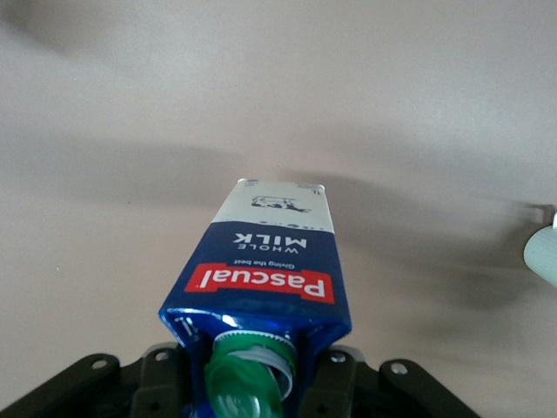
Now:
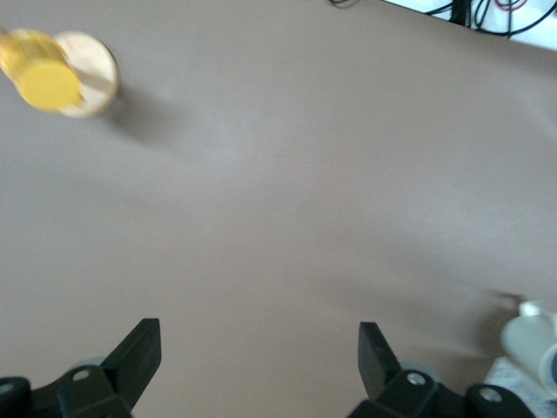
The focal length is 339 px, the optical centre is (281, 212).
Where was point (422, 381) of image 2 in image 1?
on the gripper
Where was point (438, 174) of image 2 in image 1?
[463, 63]
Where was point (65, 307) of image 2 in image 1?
[21, 274]
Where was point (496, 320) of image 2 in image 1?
[521, 235]
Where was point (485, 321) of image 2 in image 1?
[507, 236]
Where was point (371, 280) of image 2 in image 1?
[379, 205]
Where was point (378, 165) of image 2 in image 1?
[386, 57]
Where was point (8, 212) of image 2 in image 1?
out of view
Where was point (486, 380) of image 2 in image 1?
[502, 296]
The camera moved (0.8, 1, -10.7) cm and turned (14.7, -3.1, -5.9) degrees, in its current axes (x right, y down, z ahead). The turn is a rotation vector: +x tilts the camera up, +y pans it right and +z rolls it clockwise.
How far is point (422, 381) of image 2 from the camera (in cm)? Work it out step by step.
Match in image 1: it moves with the camera, so can't triangulate
Depth ~ 10.2 cm
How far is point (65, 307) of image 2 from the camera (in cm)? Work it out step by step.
Match in image 1: (21, 274)
Lens distortion: small
Corrected for the turn = (21, 274) rotated by (-14.7, 3.1, 5.9) degrees = (22, 337)
Parallax in x = 22 - 65 = -43 px
Pixels from centre = 22 - 281 = -259 px
Depth = (focal length * move right - pixels from centre * move ahead) / parallax = (339 * 0.8 - (-259) * (-10.7)) / (-43) = (271.2 - 2771.3) / (-43) = -2500.1 / (-43) = 58.1 cm
